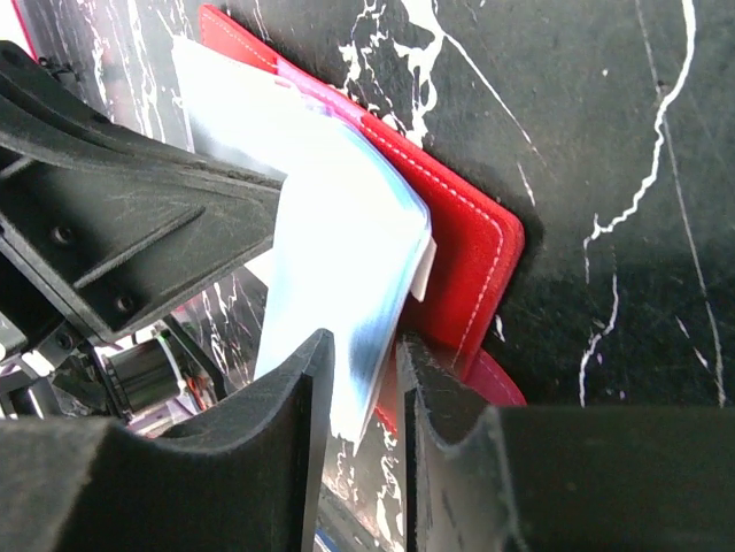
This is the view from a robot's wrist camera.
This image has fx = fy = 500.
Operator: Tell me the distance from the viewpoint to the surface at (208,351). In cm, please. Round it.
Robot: Roughly 41 cm from the viewpoint.
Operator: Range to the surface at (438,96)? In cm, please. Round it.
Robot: I'd say 12 cm.
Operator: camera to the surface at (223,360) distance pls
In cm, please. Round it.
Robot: About 38 cm from the camera.
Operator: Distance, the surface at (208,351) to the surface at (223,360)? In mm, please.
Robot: Somewhere around 37 mm.
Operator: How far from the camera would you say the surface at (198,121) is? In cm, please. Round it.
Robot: Its depth is about 20 cm.
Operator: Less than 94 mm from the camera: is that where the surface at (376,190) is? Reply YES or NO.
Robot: NO
